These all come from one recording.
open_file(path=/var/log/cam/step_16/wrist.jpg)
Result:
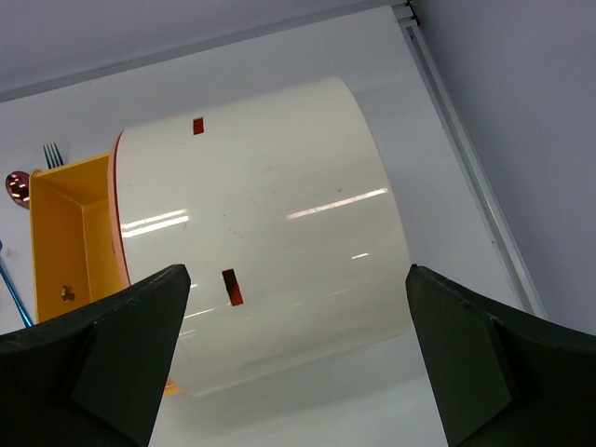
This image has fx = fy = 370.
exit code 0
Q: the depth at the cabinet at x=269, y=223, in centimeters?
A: 21.3
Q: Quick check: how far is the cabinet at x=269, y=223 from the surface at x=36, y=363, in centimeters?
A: 15.4
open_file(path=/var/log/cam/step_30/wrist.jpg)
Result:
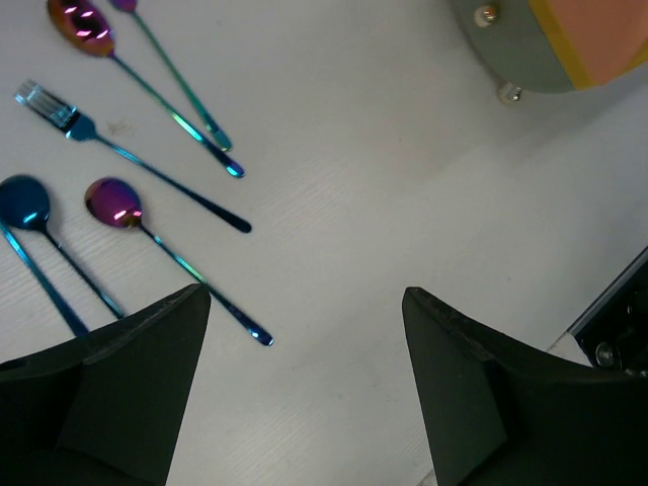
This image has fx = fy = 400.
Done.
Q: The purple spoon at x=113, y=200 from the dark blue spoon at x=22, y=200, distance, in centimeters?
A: 6.6
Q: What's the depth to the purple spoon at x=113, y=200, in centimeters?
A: 32.1
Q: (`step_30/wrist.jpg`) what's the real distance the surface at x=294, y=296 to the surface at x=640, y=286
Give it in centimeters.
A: 41.6
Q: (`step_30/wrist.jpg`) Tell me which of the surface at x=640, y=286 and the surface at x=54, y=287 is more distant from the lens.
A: surface at x=640, y=286
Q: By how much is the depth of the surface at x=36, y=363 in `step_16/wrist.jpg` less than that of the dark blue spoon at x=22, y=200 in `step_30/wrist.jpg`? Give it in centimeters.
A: 24.1
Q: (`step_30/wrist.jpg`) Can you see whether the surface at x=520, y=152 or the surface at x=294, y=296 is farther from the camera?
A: surface at x=520, y=152
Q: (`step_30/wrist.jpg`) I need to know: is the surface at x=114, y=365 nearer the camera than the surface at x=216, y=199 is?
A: Yes
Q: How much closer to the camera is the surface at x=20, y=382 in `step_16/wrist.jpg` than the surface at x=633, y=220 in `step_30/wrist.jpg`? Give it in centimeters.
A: 42.9
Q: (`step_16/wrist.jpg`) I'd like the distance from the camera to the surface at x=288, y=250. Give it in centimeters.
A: 21.2
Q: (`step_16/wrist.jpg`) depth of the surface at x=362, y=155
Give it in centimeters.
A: 22.1
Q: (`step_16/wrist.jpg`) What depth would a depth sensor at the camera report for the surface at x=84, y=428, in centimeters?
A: 7.9
